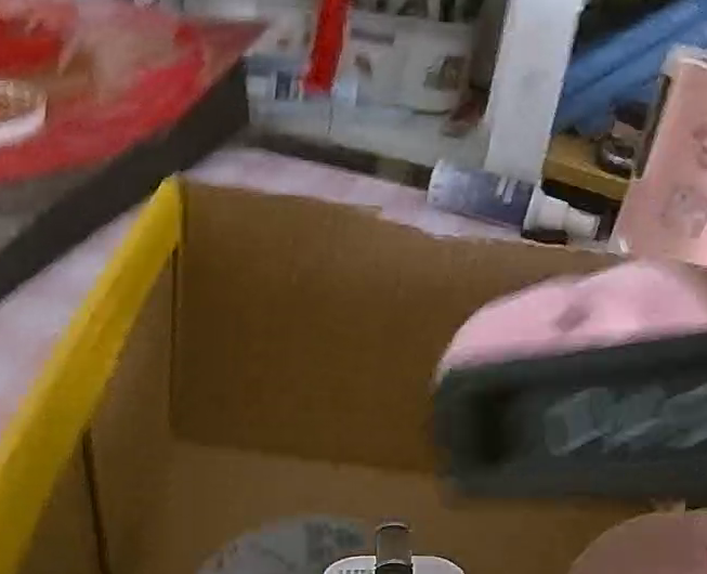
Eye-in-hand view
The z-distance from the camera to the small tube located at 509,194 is 54.7 cm.
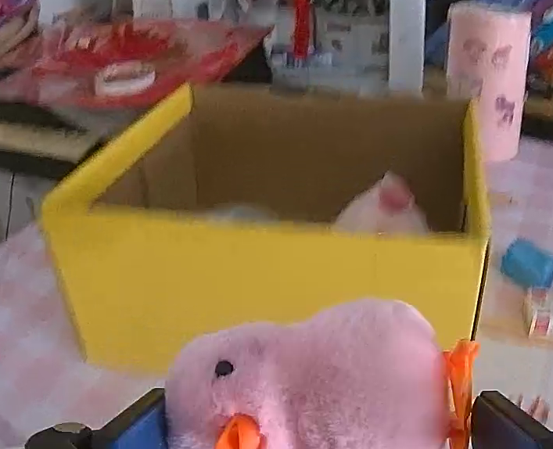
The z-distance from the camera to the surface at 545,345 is 35.8 cm.
